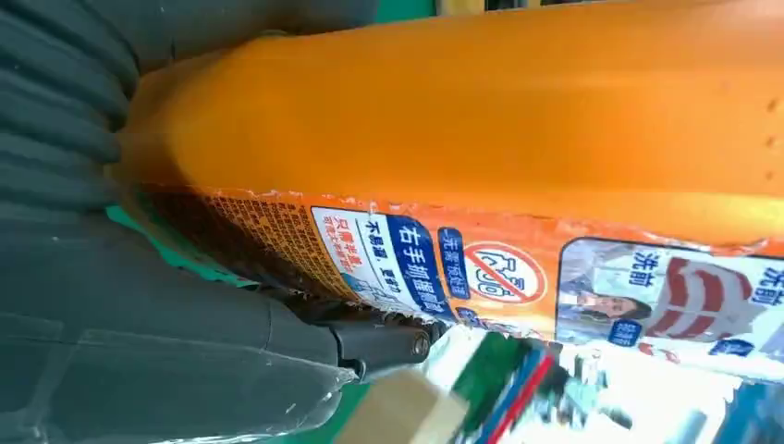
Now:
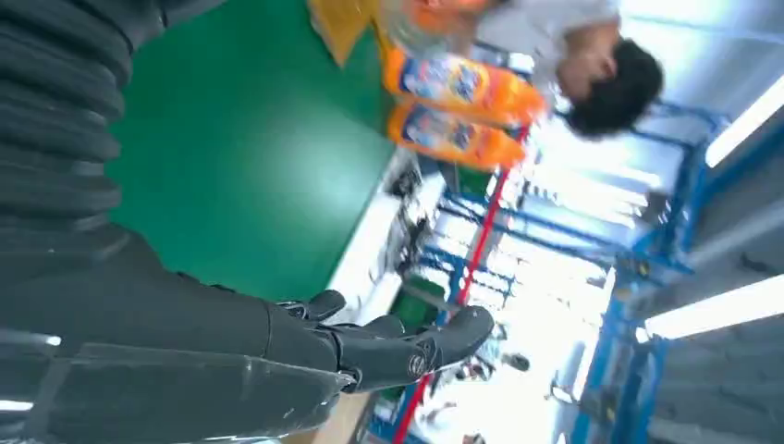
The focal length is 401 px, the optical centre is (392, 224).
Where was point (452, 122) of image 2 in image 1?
hidden
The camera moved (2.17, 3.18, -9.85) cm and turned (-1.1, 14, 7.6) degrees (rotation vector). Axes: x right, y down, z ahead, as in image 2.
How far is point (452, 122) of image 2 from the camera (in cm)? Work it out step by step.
In image 1: hidden, so can't triangulate
Estimated depth ≈ 80.1 cm
